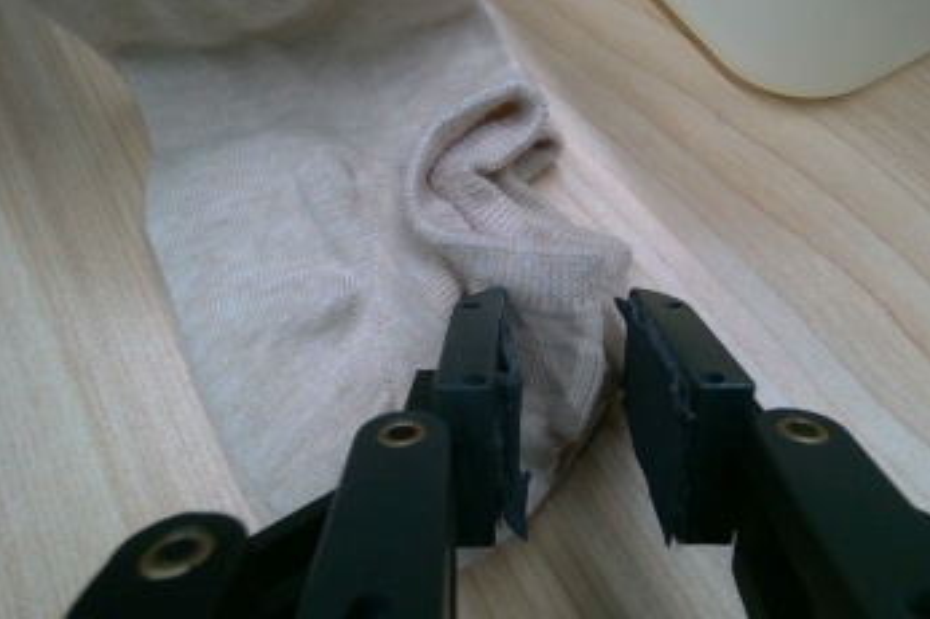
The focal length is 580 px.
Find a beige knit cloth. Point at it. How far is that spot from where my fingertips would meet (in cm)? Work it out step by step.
Where the fingertips would meet: pixel (562, 331), depth ≈ 11.2 cm
Beige knit cloth: pixel (352, 135), depth ≈ 12.8 cm
Ahead = object depth − fingertip depth = 12.8 − 11.2 = 1.6 cm
Right of the fingertips ≈ -4.5 cm
Down from the fingertips ≈ -4.2 cm
Distance = √(ahead² + right² + down²) = √(1.6² + (-4.5)² + (-4.2)²) = 6.4 cm
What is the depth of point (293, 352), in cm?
9.9
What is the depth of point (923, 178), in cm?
13.6
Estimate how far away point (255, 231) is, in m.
0.113
